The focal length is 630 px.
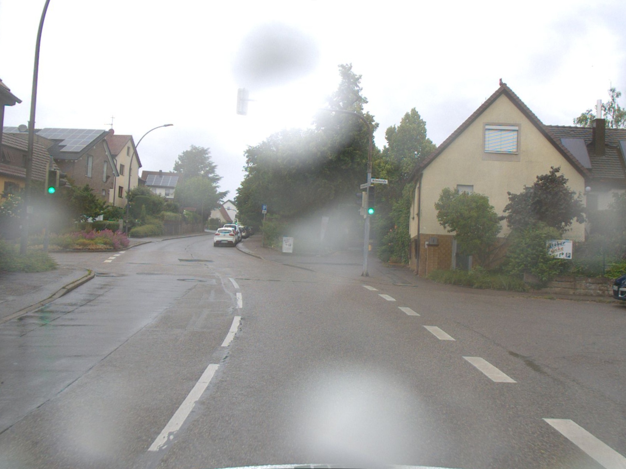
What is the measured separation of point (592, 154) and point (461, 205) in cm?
1268

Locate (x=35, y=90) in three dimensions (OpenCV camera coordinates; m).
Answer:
(-7.92, -3.91, 17.99)

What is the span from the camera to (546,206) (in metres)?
22.8

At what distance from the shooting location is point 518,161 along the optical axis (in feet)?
87.6

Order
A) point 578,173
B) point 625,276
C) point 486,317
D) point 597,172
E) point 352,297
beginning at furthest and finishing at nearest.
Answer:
point 597,172
point 578,173
point 625,276
point 352,297
point 486,317

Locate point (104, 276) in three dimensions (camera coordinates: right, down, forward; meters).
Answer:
(-6.08, 1.18, 18.45)

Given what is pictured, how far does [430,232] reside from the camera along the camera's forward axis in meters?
26.8

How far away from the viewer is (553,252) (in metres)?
21.5

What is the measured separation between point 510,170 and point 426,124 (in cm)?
3607

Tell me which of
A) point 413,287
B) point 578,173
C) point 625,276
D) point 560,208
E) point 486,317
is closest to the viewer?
point 486,317

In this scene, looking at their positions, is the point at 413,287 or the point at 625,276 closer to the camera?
the point at 625,276

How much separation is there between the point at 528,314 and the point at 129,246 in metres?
30.6

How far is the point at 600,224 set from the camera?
28.1 m

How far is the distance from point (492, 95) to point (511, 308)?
14.0 m

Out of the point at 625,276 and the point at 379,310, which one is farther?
the point at 625,276

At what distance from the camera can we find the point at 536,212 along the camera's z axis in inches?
910

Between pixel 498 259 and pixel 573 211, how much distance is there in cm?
368

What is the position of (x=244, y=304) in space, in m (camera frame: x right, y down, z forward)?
(-1.44, 1.40, 13.23)

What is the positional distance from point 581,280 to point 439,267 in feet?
21.4

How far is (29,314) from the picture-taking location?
428 inches

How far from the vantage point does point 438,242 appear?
25.6m

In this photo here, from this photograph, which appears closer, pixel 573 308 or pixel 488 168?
pixel 573 308

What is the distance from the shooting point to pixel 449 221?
956 inches
